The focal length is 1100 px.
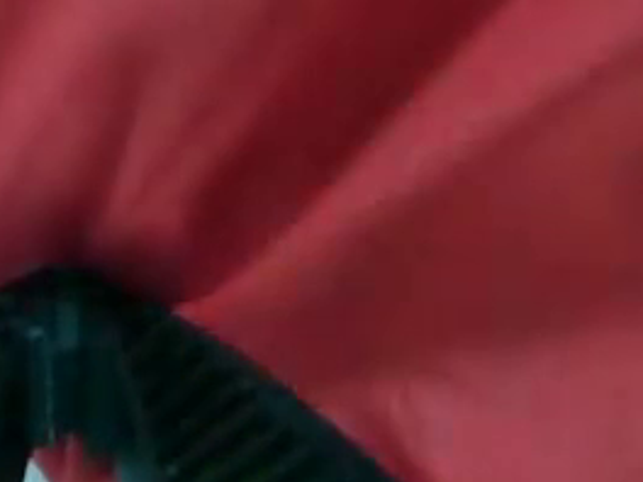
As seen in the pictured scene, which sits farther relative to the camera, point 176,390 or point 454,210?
point 454,210

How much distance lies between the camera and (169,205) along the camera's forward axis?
0.126m

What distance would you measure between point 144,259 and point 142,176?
0.034 feet

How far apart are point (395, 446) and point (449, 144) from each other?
39 millimetres

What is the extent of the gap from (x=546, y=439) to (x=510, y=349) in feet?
0.043

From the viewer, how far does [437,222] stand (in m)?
0.133

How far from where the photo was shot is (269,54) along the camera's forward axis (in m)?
0.121

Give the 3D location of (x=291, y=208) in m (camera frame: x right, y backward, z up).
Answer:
(-0.003, -0.129, 0.004)

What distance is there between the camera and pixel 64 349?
0.115 m

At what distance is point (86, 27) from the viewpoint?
0.114 metres

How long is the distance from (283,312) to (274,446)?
0.116 ft

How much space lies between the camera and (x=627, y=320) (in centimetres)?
14.3

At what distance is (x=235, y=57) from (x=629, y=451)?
0.071 meters

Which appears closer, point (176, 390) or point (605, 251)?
point (176, 390)

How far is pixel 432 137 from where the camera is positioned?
0.419 ft

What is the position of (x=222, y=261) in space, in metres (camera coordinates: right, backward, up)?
(-0.012, -0.131, -0.003)

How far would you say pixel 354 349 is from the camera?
0.450ft

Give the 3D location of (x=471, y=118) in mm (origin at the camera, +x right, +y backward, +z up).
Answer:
(17, -128, 14)

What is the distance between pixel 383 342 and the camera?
138 millimetres

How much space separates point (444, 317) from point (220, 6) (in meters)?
0.048
